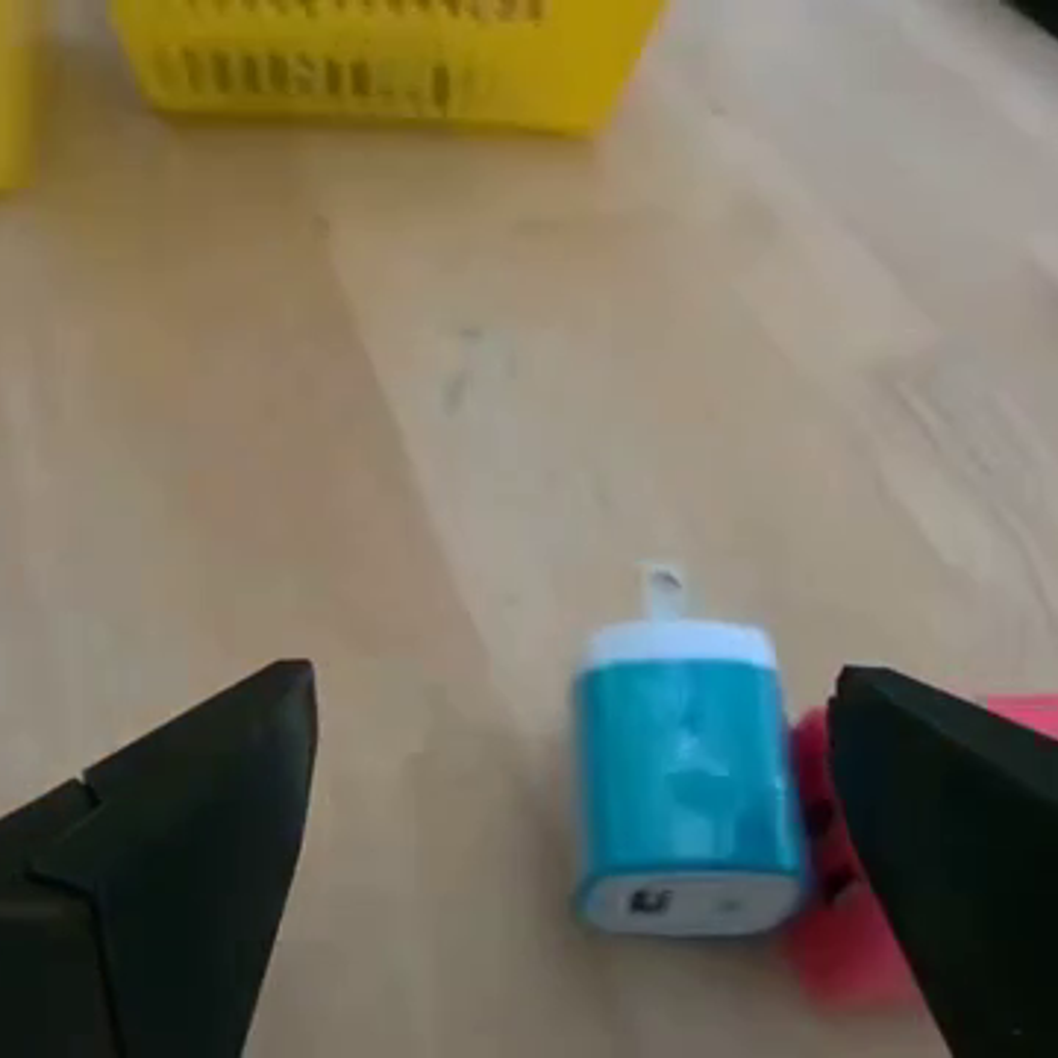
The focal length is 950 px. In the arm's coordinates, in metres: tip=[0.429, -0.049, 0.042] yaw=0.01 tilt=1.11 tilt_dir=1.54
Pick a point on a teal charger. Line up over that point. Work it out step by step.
Teal charger: at (695, 862)
Spot straight below the gripper: (528, 844)
Error right in the image ≈ 0.016 m
Error up in the image ≈ -0.013 m
Image right, in the arm's axes = (cos(yaw), sin(yaw)) = (cos(0.01), sin(0.01)) = (1.000, 0.010)
Image up, in the arm's axes = (-sin(yaw), cos(yaw)) = (-0.010, 1.000)
Move = error right * image right + error up * image up = 0.016 * (1.000, 0.010) + (-0.013) * (-0.010, 1.000) = (0.016, -0.013) m
Target = tip + move = (0.429, -0.049) + (0.016, -0.013) = (0.445, -0.062) m
Length of the move = sqrt(0.016^2 + (-0.013)^2) = 0.021 m
Lined up before moving (within 0.02 m)? 0.021 >= 0.02, so no
